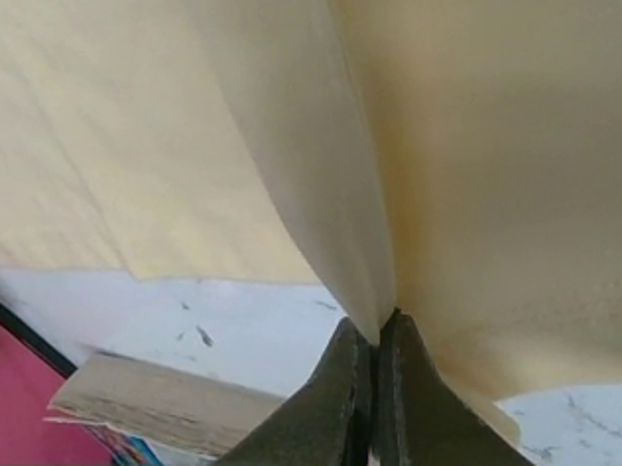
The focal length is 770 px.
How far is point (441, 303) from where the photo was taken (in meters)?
0.182

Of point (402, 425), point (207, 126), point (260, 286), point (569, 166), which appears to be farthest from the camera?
point (260, 286)

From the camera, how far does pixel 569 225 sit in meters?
0.157

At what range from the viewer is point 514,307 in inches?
6.96

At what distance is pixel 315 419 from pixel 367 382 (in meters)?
0.015

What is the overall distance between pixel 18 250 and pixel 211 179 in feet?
0.434

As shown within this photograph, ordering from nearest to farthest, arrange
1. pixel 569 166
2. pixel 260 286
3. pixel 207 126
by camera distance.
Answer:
1. pixel 569 166
2. pixel 207 126
3. pixel 260 286

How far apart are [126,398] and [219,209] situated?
0.136m

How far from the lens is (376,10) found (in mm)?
151

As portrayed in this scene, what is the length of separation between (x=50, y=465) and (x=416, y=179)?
272mm

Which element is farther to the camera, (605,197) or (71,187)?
(71,187)

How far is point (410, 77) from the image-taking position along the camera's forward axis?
155 mm

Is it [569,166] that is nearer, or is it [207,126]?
[569,166]

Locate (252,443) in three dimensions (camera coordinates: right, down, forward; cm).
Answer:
(-0.6, 2.4, 8.8)

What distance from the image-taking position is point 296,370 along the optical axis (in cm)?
26.9

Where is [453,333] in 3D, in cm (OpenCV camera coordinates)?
(3.5, 2.4, 18.6)

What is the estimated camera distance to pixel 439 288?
180 mm

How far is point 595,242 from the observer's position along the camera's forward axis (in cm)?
15.6

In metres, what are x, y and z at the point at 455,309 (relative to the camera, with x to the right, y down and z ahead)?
(0.035, 0.018, 0.182)

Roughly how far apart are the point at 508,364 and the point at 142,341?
184mm

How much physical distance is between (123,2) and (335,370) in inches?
4.75

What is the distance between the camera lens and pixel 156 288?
11.33 inches

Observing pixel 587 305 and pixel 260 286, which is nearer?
pixel 587 305
